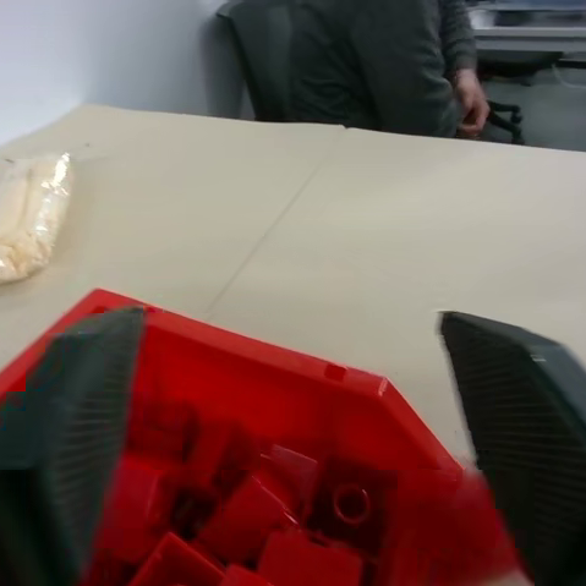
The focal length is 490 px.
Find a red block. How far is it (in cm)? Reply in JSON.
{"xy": [294, 562], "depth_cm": 15.5}
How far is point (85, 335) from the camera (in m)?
0.079
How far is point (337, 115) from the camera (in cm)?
91.2
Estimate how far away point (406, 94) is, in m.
0.800
